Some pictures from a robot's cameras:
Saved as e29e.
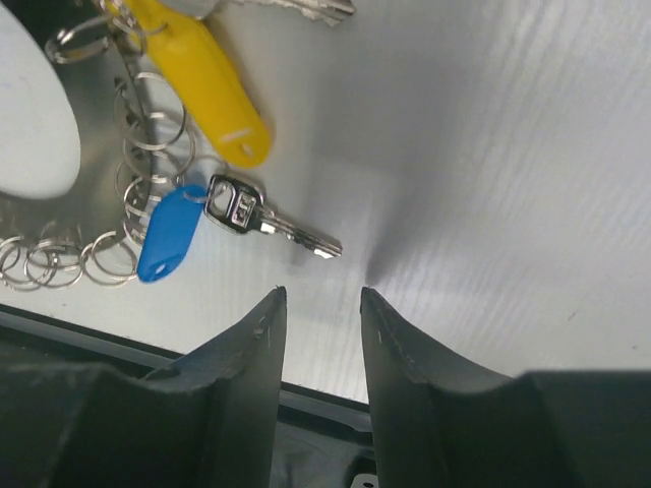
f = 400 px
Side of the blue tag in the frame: left.
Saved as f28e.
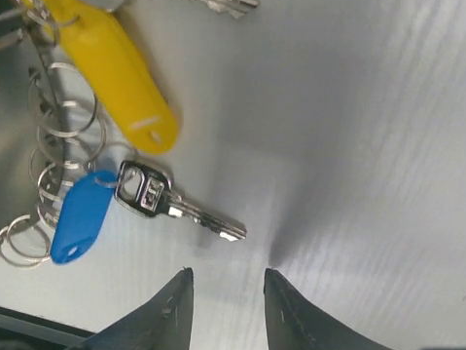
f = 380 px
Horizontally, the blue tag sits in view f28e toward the left.
